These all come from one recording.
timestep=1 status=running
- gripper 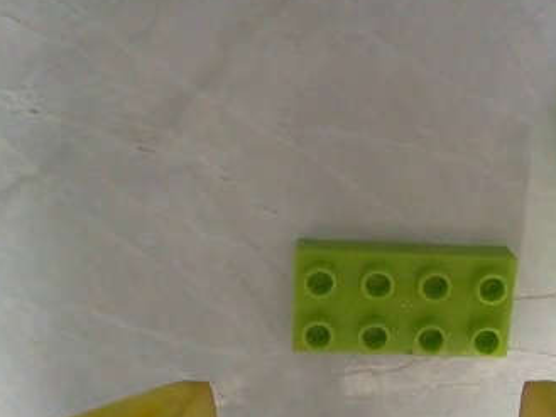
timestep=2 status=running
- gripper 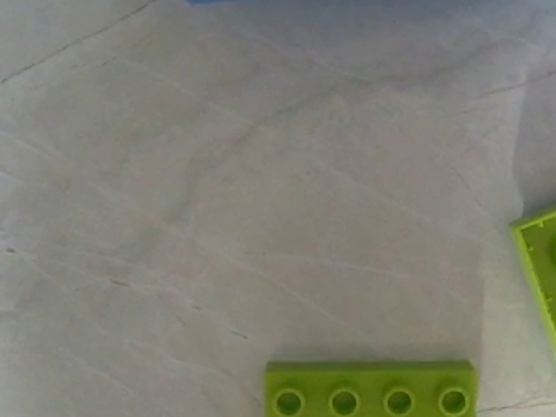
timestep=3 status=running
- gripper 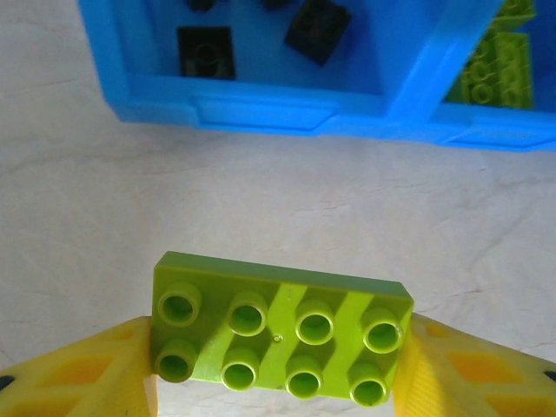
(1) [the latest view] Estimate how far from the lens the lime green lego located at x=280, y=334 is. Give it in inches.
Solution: 3.3
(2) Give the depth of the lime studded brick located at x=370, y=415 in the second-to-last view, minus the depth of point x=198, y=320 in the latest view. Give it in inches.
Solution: 4.3
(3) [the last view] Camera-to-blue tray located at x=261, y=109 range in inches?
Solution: 6.8
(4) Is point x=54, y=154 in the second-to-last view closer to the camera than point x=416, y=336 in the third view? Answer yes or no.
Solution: No.
